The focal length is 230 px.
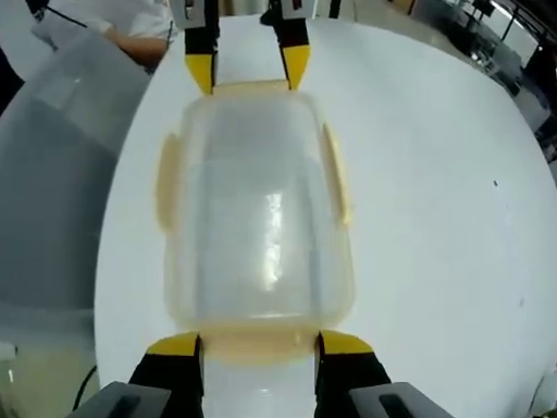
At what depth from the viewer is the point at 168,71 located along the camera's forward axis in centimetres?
32.0

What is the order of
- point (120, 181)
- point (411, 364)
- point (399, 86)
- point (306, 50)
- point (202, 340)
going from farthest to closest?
point (399, 86) → point (120, 181) → point (411, 364) → point (306, 50) → point (202, 340)

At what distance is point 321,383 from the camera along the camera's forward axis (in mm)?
65

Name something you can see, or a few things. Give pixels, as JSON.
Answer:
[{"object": "person", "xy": [119, 10]}]

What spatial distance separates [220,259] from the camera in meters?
0.167

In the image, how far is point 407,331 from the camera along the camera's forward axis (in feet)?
0.599

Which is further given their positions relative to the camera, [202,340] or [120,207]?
[120,207]

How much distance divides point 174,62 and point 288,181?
1.138 feet

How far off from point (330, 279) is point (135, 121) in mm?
324

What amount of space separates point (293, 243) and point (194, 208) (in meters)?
0.085

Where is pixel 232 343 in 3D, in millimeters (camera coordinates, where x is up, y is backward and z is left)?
(-66, -97, 22)

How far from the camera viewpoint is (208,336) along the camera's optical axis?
0.314ft

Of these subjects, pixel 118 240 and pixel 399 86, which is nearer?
pixel 118 240

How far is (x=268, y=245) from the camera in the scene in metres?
0.173

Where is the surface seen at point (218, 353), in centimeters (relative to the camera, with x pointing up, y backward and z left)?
(-7.3, -9.7, 2.9)

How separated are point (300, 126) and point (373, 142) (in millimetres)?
114

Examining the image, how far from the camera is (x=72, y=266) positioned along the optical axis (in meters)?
0.186

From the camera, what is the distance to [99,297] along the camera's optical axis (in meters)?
0.179
